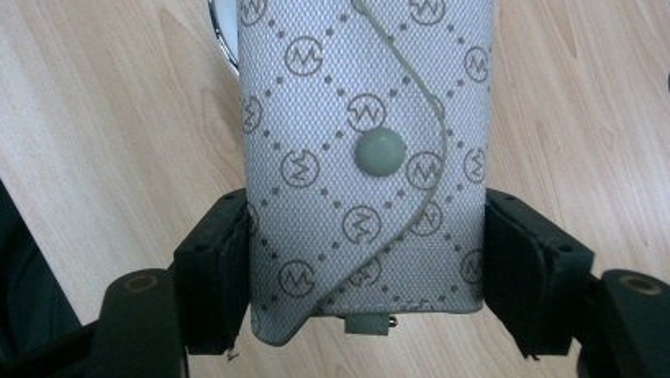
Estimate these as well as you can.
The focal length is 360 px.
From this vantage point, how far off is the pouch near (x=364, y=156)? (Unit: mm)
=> Roughly 78 millimeters.
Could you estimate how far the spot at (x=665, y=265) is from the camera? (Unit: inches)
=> Estimated at 12.4 inches.
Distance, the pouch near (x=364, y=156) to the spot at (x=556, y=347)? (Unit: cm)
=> 5.5 centimeters or so.
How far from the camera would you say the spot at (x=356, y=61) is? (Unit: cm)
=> Close to 7.6 centimeters.
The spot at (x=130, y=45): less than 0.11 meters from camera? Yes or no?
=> No.
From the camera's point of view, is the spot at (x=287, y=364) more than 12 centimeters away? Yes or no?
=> Yes.
